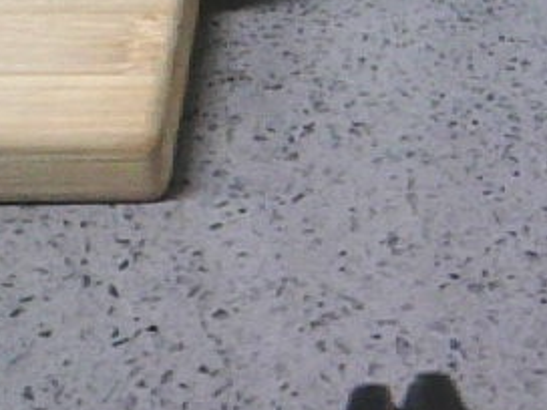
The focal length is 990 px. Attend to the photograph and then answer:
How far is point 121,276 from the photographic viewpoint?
7.12 inches

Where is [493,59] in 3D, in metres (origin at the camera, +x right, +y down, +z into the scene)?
(0.052, -0.034, 0.229)

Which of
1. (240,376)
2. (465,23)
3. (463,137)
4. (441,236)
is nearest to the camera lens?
(240,376)

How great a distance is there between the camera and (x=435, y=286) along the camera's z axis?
6.93 inches

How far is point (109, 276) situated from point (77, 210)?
19mm

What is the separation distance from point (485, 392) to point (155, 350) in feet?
0.18

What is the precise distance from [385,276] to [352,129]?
0.04 metres

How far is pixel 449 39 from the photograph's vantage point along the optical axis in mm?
235

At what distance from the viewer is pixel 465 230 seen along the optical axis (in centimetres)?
18.6

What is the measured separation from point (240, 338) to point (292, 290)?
0.01m

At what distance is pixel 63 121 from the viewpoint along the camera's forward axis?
7.44 inches

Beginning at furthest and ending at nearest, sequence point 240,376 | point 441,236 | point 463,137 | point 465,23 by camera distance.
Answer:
point 465,23, point 463,137, point 441,236, point 240,376

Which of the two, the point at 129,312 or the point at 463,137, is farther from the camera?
the point at 463,137

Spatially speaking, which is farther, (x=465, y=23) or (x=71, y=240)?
(x=465, y=23)

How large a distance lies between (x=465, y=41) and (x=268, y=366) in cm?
10.8

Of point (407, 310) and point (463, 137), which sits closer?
point (407, 310)

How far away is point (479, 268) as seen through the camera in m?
0.18

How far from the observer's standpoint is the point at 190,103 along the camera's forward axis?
0.718ft

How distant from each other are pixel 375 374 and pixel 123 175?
63mm

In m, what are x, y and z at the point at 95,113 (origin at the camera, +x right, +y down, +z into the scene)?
(-0.033, -0.017, 0.191)

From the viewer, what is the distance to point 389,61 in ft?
0.75

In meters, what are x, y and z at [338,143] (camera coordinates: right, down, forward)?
(0.014, -0.013, 0.207)

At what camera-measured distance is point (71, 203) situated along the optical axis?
19.6cm
